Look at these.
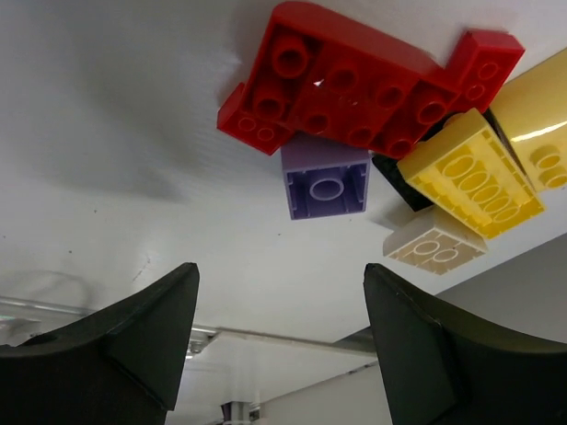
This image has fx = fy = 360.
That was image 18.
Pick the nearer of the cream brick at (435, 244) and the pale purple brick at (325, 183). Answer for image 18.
pale purple brick
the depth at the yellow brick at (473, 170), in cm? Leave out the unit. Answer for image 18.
13.7
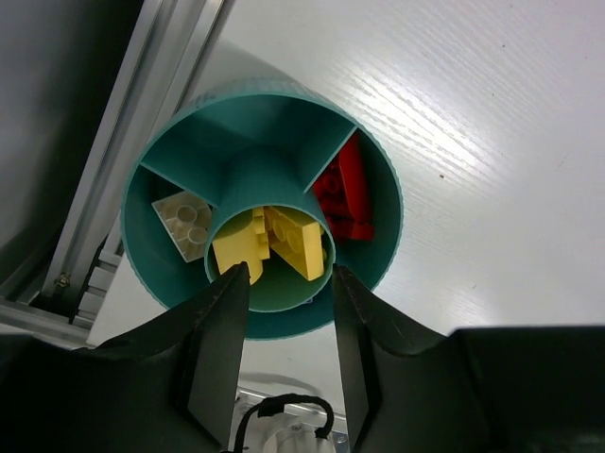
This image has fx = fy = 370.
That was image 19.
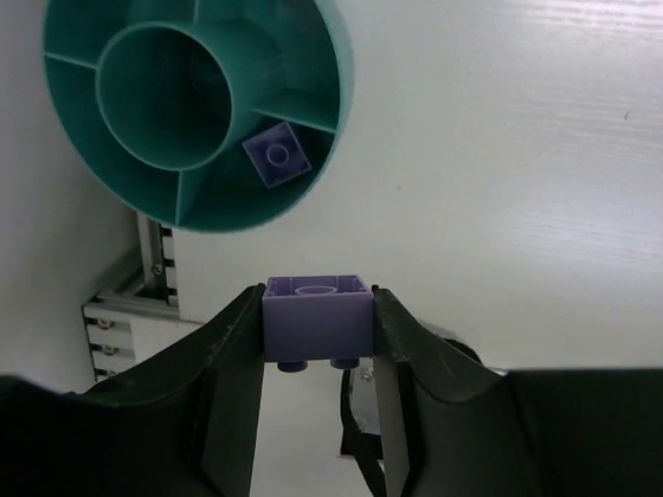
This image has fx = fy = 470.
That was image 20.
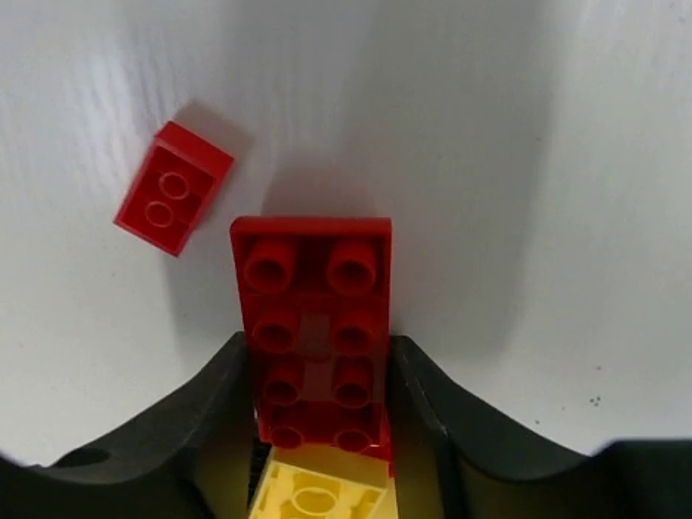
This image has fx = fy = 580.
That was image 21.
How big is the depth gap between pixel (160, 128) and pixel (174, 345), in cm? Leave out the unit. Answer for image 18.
2.3
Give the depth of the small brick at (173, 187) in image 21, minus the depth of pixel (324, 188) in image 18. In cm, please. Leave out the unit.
-2.3
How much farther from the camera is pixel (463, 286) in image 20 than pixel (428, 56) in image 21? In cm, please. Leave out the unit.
23.6
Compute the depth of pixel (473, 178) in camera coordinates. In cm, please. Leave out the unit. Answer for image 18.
14.4
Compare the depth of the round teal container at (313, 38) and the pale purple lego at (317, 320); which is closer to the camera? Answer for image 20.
pale purple lego
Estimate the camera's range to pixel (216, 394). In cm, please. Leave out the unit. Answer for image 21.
10.1
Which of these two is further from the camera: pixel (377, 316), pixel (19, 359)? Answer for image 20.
pixel (19, 359)
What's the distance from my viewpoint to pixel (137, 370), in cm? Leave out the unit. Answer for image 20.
8.3
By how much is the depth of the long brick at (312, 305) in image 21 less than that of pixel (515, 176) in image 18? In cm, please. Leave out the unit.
2.2
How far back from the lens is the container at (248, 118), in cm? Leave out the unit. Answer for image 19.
23.3
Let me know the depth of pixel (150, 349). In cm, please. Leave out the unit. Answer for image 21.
15.6
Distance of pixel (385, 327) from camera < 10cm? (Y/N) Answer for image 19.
Y
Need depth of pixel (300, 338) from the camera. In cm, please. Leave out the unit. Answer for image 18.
35.8
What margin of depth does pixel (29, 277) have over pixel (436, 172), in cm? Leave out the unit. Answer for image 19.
5.7
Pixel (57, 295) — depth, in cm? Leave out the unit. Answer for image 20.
38.8
